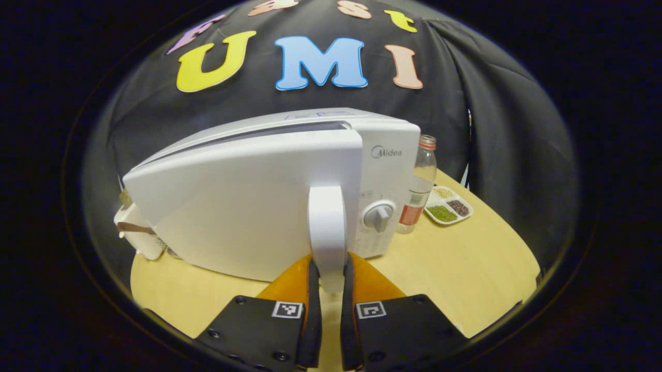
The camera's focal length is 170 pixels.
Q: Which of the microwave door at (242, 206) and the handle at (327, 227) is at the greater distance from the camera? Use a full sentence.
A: Of the pair the microwave door at (242, 206) and the handle at (327, 227), the one farther out is the microwave door.
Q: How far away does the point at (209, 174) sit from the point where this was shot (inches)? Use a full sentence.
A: In this image, the depth of the point at (209, 174) is roughly 3.6 inches.
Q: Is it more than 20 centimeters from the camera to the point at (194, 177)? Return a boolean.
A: False
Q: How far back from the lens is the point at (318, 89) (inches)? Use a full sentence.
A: The point at (318, 89) lies at roughly 20.6 inches from the camera.
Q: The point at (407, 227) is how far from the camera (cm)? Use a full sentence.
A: Measured from the camera, the point at (407, 227) is 32.4 centimeters away.
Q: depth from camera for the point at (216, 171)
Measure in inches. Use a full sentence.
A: The estimated depth of the point at (216, 171) from the camera is 3.6 inches.
